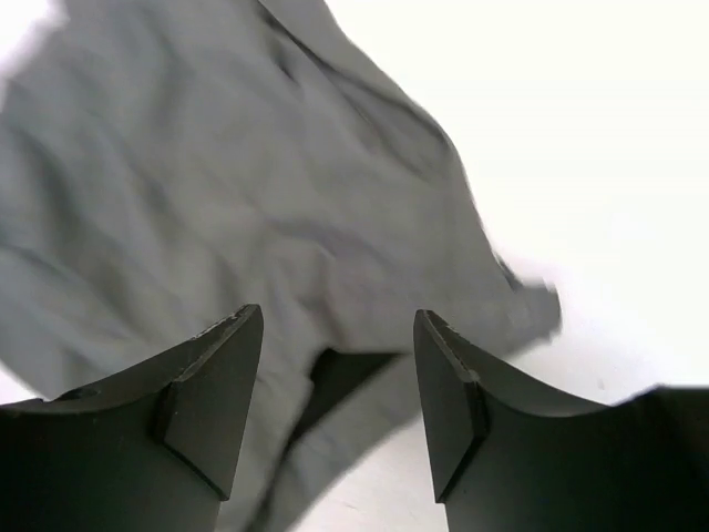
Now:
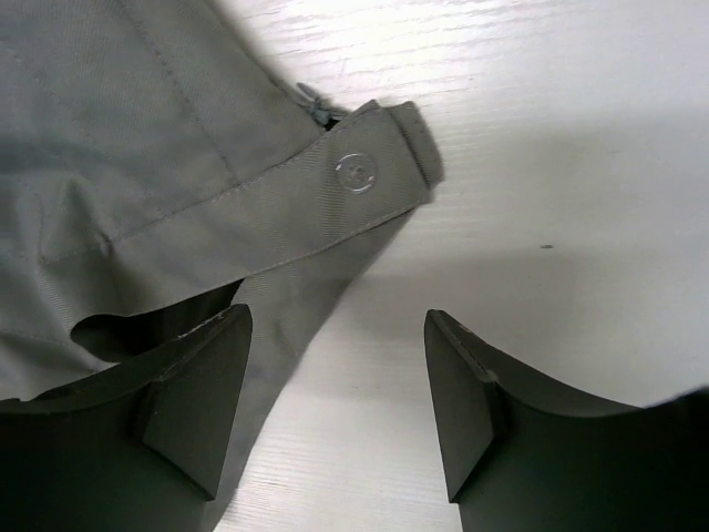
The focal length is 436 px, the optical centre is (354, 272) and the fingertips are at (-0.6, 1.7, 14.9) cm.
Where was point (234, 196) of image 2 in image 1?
[443, 303]
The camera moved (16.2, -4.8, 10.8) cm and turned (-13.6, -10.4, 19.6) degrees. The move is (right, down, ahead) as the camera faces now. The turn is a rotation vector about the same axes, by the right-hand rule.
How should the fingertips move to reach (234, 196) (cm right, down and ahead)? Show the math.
In image 1: (443, 303)
Lens distortion: small
Without the rotation = (443, 303) rotated by (13.6, 10.4, -19.6) degrees = (519, 151)
Parallax in x = 519 − 234 = 285 px
Pixels from centre = 519 − 354 = 165 px
Depth = (focal length × move right − pixels from centre × move ahead) ÷ parallax = (436 × 16.2 − 165 × 10.8) ÷ 285 = (7063.2 − 1782) ÷ 285 = 5281.2 ÷ 285 = 18.5 cm
Right of the camera = (x − centre x) × depth ÷ focal length = (234 − 354) × 18.5 ÷ 436 = -5.1 cm
Down from the camera = (y − centre y) × depth ÷ focal length = (196 − 272) × 18.5 ÷ 436 = -3.2 cm
From the fingertips = (right, down, depth) − fingertips = (-5.1, -3.2, 18.5) − (-0.6, 1.7, 14.9) = (-4.5, -4.9, 3.6) cm
If I closed now, would that point be between the fingertips? no
